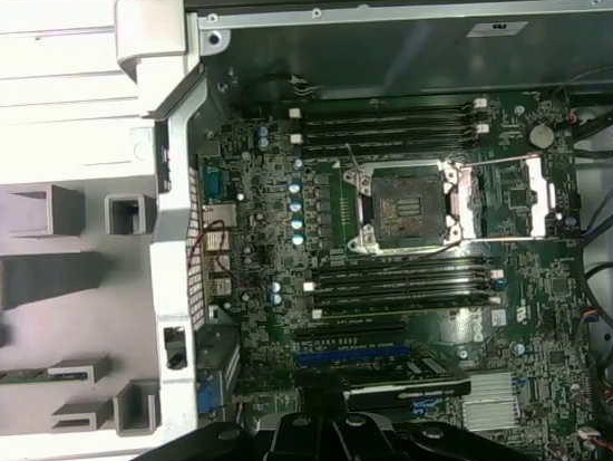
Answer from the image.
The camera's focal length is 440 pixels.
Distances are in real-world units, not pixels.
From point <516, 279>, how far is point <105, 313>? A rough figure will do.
about 0.34 m
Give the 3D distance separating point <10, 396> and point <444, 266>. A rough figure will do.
about 0.37 m
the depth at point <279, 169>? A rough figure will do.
about 0.36 m
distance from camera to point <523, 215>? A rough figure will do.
about 0.37 m
